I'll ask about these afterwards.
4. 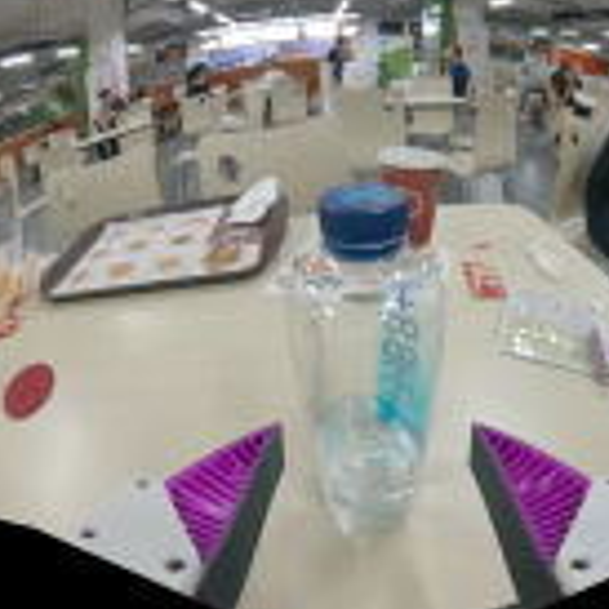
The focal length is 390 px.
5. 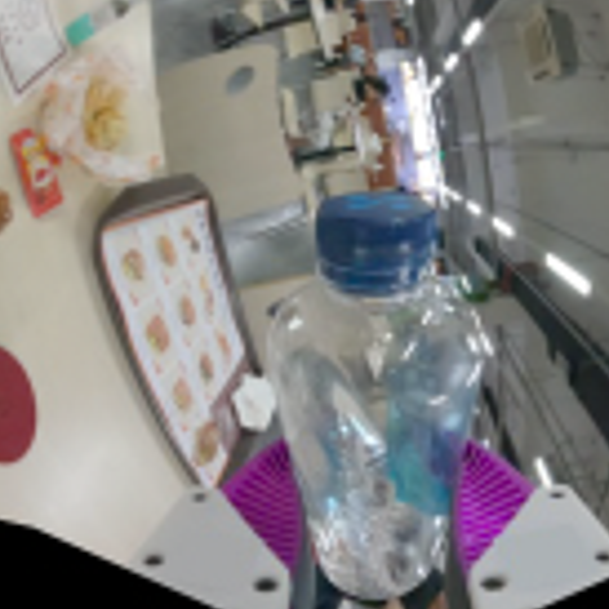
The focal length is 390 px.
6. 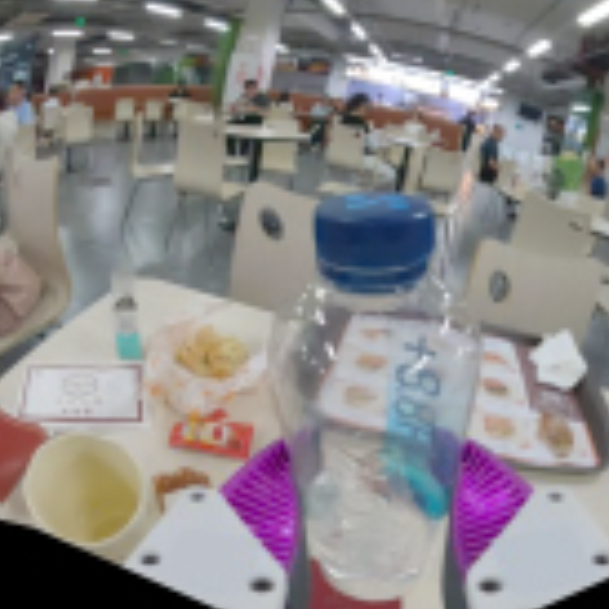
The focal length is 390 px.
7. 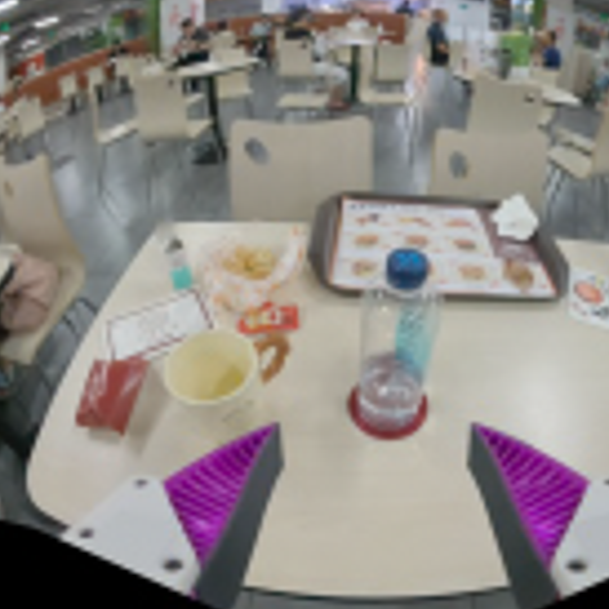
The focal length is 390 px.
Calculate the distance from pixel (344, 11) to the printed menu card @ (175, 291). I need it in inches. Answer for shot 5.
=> Close to 208.9 inches.
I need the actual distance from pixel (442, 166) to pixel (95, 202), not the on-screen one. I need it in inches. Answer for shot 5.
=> Looks like 309.5 inches.
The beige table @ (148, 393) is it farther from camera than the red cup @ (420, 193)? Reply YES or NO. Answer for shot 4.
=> NO
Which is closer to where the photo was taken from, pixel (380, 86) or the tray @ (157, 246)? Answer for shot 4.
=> I'd say the tray @ (157, 246).
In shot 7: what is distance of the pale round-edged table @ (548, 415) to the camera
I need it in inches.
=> Its depth is about 15.0 inches.
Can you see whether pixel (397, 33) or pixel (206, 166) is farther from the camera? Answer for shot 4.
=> My answer is pixel (397, 33).
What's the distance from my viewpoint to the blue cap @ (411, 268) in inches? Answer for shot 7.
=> Looks like 10.6 inches.
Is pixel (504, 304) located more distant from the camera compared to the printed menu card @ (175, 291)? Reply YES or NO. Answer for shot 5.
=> YES
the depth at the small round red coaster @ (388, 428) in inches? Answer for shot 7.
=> It's 15.2 inches away.
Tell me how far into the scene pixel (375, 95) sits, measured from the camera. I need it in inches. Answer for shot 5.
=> The depth is 131.4 inches.
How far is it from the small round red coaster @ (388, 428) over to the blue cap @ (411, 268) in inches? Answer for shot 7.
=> Straight line: 7.7 inches.
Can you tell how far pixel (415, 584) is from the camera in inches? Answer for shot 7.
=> Maybe 10.8 inches.
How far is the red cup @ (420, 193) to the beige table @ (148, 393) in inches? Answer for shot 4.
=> Around 15.5 inches, point to point.
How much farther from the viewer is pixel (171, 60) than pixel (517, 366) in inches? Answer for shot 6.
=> 229.2 inches.
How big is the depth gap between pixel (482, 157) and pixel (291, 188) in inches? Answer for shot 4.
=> About 32.1 inches.
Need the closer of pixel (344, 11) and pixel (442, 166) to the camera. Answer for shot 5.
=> Pixel (344, 11), it seems.
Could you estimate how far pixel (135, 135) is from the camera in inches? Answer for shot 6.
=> Depth: 100.8 inches.
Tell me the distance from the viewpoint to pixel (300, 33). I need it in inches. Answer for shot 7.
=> Estimated at 119.9 inches.
